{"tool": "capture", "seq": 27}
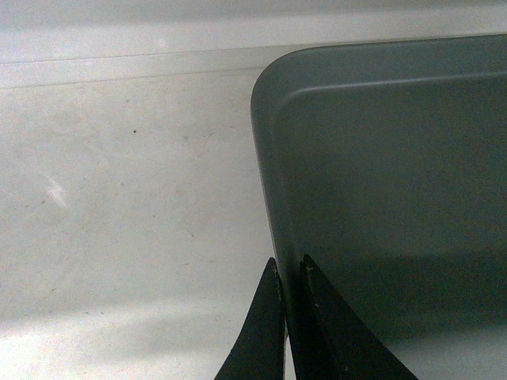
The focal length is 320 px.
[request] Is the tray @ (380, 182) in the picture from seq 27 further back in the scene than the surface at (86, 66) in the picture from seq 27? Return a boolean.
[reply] false
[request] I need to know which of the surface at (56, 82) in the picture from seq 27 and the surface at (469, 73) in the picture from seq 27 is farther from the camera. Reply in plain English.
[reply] From the camera's viewpoint, the farther of the surface at (56, 82) in the picture from seq 27 and the surface at (469, 73) in the picture from seq 27 is the surface at (56, 82) in the picture from seq 27.
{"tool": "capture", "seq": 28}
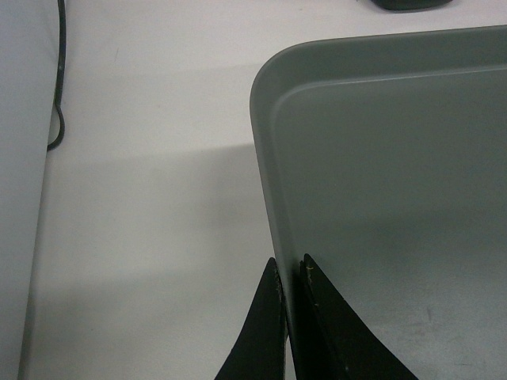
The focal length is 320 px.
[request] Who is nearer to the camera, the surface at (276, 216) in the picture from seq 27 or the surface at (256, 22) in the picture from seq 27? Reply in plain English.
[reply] For the surface at (276, 216) in the picture from seq 27 versus the surface at (256, 22) in the picture from seq 27, closer to the camera is the surface at (276, 216) in the picture from seq 27.
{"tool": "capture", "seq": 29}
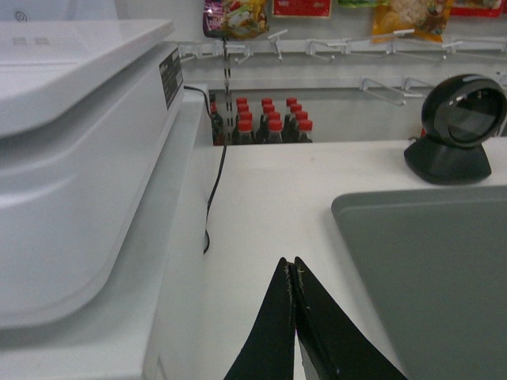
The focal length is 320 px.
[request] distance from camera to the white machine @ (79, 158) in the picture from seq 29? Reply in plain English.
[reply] From the lens, the white machine @ (79, 158) in the picture from seq 29 is about 4.0 inches away.
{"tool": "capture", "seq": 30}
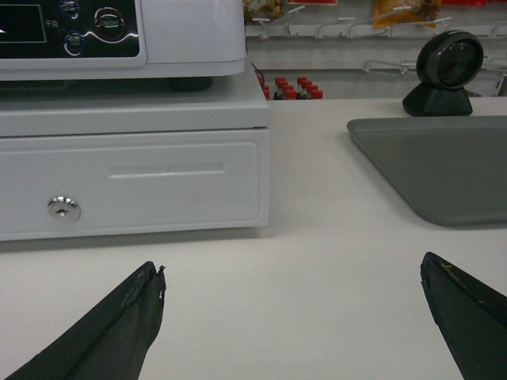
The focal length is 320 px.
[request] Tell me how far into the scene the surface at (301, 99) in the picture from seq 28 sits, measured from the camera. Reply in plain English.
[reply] The depth of the surface at (301, 99) in the picture from seq 28 is 5.5 inches.
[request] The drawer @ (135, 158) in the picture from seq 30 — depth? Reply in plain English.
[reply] The drawer @ (135, 158) in the picture from seq 30 lies at roughly 8.5 inches from the camera.
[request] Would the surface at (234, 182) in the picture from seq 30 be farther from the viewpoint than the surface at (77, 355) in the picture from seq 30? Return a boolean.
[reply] true
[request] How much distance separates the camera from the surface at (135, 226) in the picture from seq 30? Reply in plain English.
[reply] From the lens, the surface at (135, 226) in the picture from seq 30 is about 9.6 inches away.
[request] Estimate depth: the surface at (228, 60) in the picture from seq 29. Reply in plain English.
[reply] The camera is separated from the surface at (228, 60) in the picture from seq 29 by 36.9 inches.
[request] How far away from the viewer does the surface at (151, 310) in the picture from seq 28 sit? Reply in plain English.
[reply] The estimated depth of the surface at (151, 310) in the picture from seq 28 from the camera is 6.7 inches.
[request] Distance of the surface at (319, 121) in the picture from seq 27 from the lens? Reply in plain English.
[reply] From where the picture was taken, the surface at (319, 121) in the picture from seq 27 is about 5.4 inches away.
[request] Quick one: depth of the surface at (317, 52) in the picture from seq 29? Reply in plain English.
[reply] Looking through the camera, the surface at (317, 52) in the picture from seq 29 is about 36.6 inches away.
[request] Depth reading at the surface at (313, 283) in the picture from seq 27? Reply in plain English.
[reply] From where the picture was taken, the surface at (313, 283) in the picture from seq 27 is about 3.2 inches away.
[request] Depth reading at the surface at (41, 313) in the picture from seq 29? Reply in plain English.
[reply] Seen from the camera, the surface at (41, 313) in the picture from seq 29 lies at a depth of 3.9 inches.
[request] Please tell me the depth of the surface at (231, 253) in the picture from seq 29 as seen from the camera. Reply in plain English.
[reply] Looking through the camera, the surface at (231, 253) in the picture from seq 29 is about 12.5 inches away.
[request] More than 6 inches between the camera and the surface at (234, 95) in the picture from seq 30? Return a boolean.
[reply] true
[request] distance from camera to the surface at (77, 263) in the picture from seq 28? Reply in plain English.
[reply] The photo places the surface at (77, 263) in the picture from seq 28 at a depth of 7.2 inches.
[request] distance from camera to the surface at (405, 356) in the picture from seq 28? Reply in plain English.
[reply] The distance from the camera to the surface at (405, 356) in the picture from seq 28 comes out to 3.7 inches.
